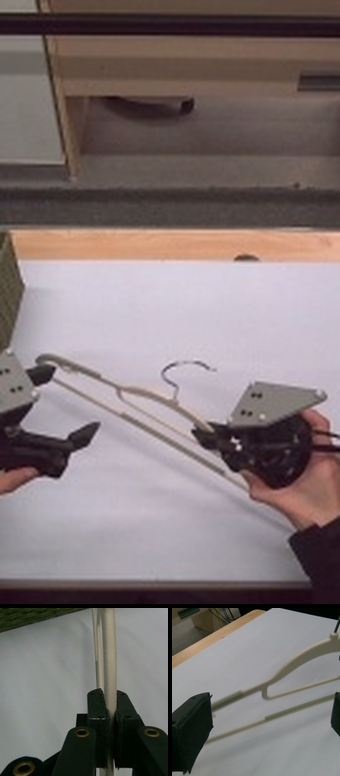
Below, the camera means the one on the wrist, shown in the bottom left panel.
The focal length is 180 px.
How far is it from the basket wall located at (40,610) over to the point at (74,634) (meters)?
Approx. 0.077 meters.

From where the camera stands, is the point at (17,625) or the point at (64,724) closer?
The point at (64,724).

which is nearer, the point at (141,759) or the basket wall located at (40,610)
The point at (141,759).

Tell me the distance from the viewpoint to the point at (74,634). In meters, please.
Approx. 0.322 meters.

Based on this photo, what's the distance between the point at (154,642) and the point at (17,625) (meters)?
Approx. 0.245 meters.

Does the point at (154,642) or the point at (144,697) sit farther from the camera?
The point at (154,642).

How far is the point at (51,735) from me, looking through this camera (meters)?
Approx. 0.207 meters.

